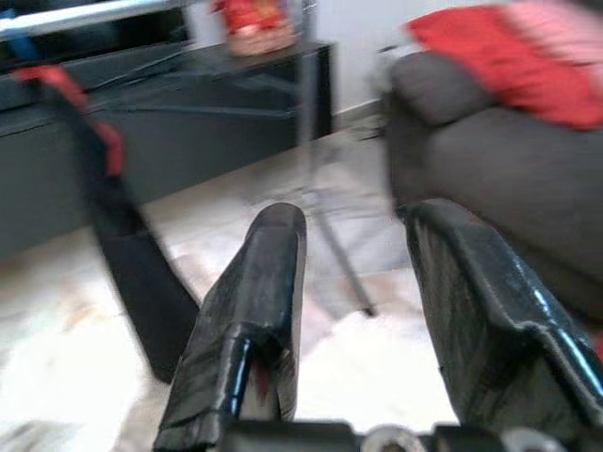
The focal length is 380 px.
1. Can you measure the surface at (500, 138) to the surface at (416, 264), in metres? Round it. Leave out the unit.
0.97
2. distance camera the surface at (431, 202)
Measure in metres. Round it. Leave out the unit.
0.09
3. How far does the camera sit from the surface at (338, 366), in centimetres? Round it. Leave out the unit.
94
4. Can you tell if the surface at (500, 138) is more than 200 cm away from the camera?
No.
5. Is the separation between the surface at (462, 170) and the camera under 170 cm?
Yes.
